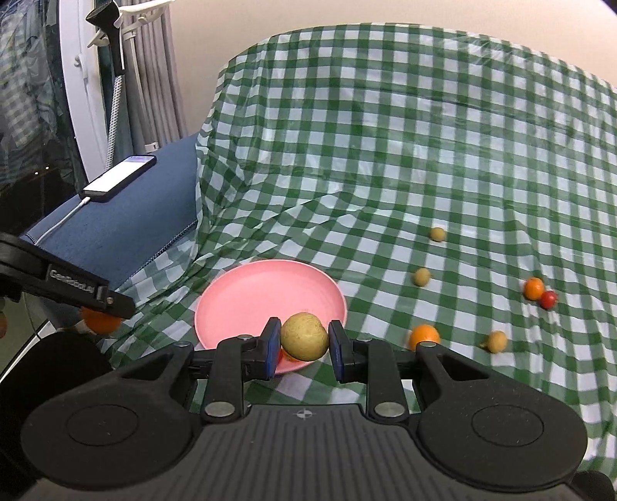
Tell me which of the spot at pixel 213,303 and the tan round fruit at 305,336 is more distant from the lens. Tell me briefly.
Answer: My answer is the spot at pixel 213,303.
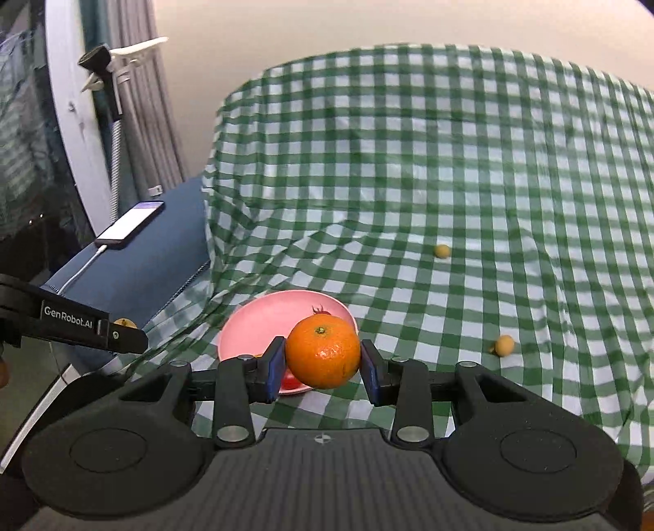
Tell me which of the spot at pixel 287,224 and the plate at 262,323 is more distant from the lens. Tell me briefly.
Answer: My answer is the spot at pixel 287,224.
